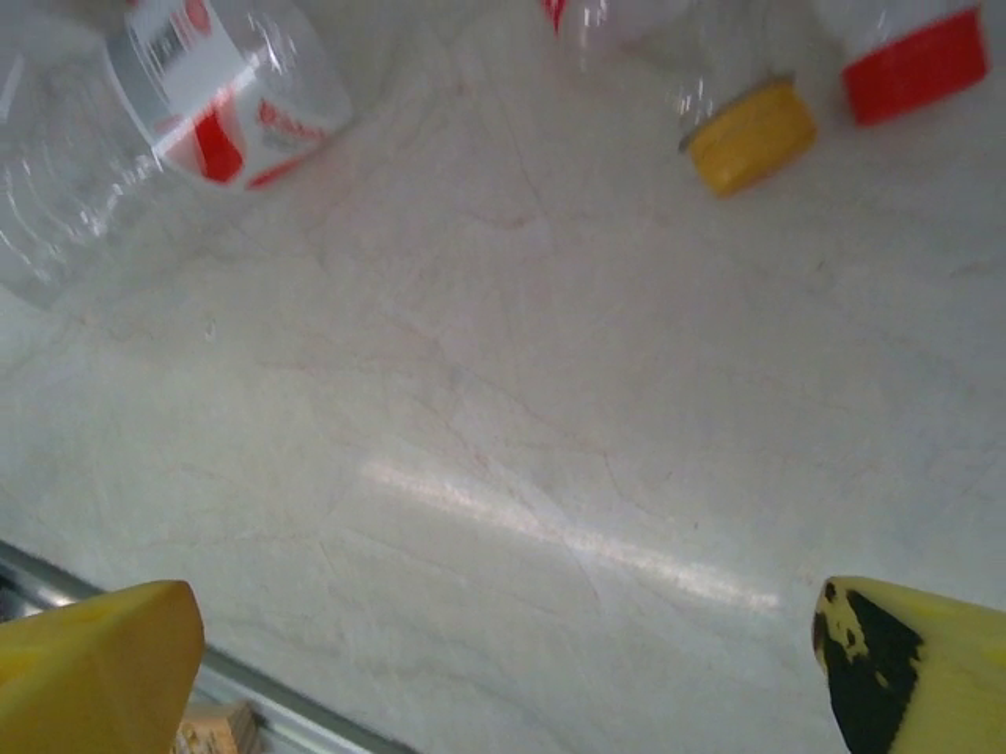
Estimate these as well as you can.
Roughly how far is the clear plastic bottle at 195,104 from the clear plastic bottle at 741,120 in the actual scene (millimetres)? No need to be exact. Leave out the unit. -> 167
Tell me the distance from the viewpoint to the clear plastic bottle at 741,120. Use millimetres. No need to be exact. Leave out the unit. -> 154
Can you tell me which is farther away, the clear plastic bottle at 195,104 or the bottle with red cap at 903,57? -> clear plastic bottle
